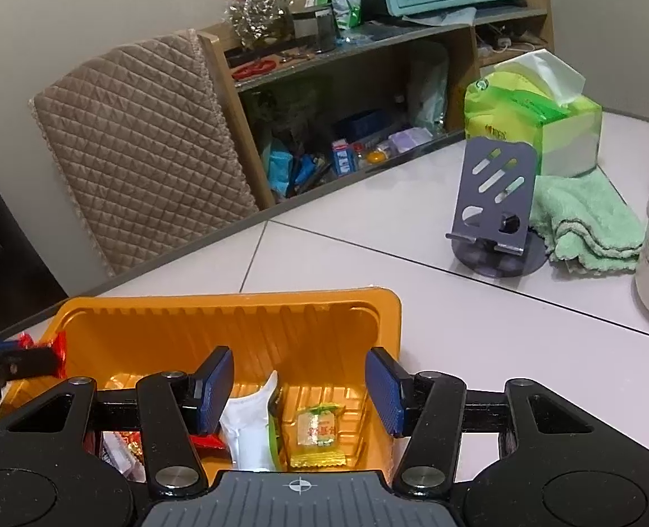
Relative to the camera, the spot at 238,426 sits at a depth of 239 millimetres.
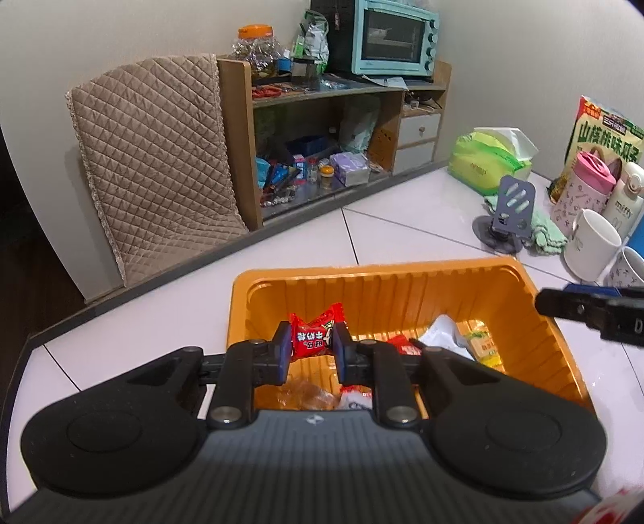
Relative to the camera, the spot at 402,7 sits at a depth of 770 millimetres.
